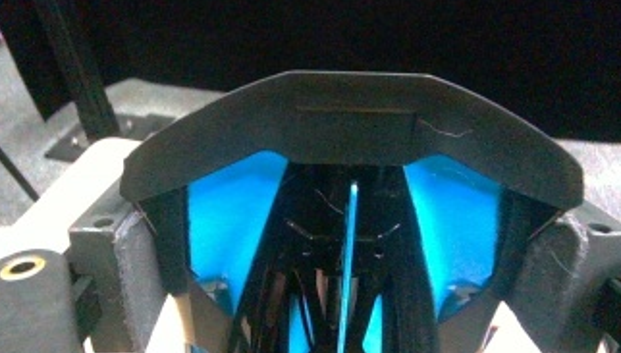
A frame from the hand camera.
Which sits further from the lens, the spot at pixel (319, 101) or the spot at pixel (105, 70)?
The spot at pixel (105, 70).
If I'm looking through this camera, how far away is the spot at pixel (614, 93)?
1.14 m.
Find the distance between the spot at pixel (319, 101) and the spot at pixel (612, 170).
1.84 m.
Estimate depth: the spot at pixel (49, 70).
1.46 m.
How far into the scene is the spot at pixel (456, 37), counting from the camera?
1.13 m.
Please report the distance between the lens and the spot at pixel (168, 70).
1.44 m.
